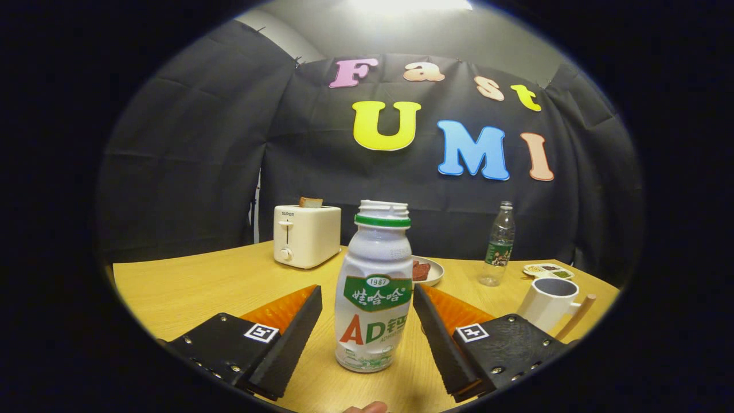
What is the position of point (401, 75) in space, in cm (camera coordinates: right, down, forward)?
(14.9, -84.5, 73.0)

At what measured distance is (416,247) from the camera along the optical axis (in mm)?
738

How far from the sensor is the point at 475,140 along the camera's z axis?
683mm

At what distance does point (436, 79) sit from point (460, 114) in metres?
0.289

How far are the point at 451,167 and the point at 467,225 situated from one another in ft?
0.920

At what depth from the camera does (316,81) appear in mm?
775

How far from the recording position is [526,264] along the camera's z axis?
468 millimetres

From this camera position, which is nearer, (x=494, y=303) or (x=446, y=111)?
(x=494, y=303)

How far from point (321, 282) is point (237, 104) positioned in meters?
0.929

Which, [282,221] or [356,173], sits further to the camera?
[356,173]

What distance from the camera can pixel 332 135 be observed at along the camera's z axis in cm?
78.3

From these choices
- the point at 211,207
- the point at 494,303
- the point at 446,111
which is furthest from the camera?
the point at 446,111

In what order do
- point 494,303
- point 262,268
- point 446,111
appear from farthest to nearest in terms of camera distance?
1. point 446,111
2. point 262,268
3. point 494,303

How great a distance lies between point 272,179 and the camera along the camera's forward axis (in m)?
0.828

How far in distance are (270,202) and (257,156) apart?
27.6cm

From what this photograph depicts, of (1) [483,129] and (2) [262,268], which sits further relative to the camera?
(1) [483,129]

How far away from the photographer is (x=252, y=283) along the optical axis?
28.4cm

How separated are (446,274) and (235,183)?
915mm

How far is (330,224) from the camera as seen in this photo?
498mm

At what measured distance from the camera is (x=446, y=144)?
2.321 ft

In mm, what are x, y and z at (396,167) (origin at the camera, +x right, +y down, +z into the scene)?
(96, -219, 747)

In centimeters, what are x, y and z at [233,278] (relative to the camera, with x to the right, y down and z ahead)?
(-28.2, 15.0, 28.0)

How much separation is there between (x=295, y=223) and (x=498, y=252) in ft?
1.521
